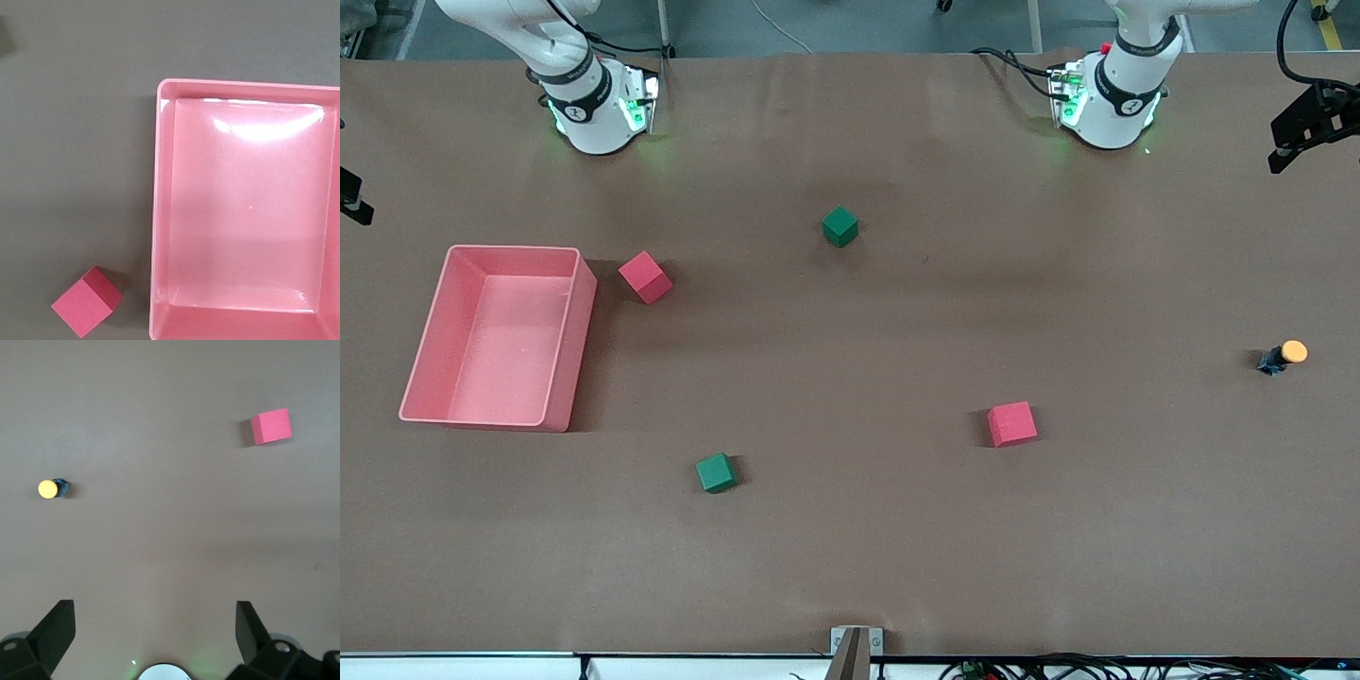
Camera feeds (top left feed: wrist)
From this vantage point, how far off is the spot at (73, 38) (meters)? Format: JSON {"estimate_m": 0.626}
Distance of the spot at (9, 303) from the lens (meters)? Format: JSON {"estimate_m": 0.670}
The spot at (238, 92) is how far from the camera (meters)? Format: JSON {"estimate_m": 0.554}
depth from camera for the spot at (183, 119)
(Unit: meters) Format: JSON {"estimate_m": 0.615}
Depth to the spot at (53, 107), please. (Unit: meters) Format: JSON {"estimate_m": 0.637}
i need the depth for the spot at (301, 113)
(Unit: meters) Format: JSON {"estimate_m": 0.594}
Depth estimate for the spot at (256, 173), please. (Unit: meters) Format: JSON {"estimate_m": 0.608}
